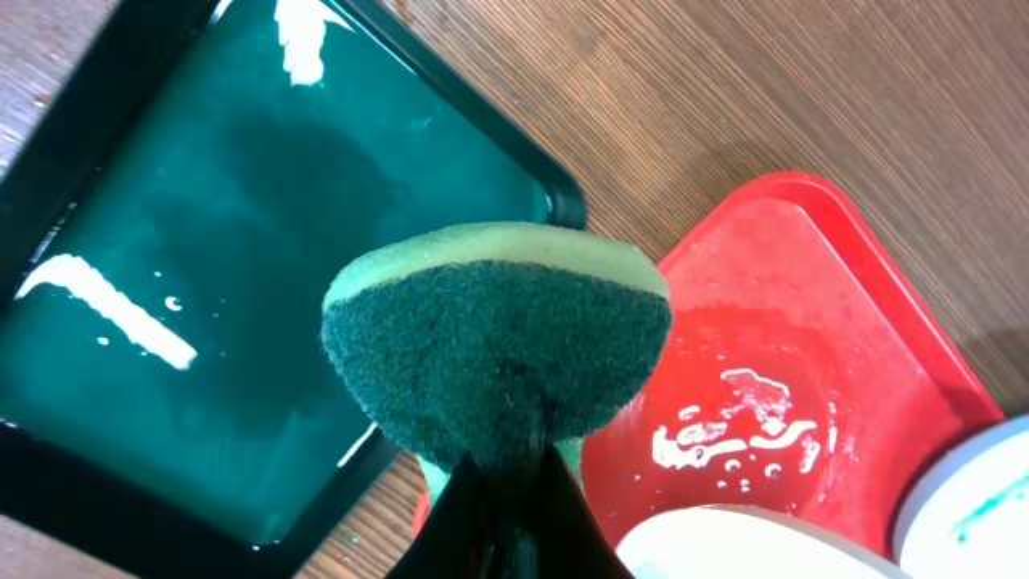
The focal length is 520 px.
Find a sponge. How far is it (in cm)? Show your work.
Position in the image: (499, 320)
Edge pixels: (485, 224), (512, 487)
Span in the image = √((512 − 485)² + (487 − 224)²) = 264 px
Physical span ≈ 4.3 cm
Distance = focal length × physical span ÷ span in the image = 520 × 4.3 ÷ 264 = 8.5 cm
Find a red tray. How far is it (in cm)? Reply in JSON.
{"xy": [812, 393], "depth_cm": 31.3}
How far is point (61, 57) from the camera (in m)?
0.217
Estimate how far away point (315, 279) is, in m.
0.253
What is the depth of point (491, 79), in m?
0.243
